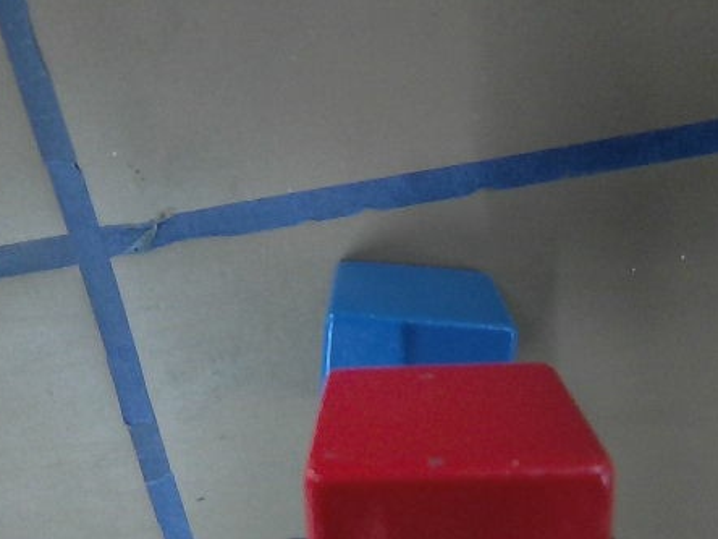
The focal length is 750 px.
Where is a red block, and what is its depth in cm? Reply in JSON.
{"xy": [460, 481], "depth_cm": 12.2}
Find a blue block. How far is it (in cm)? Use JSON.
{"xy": [395, 314], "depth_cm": 19.2}
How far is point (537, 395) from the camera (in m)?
0.146
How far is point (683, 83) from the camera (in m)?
0.218
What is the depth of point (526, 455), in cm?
12.5
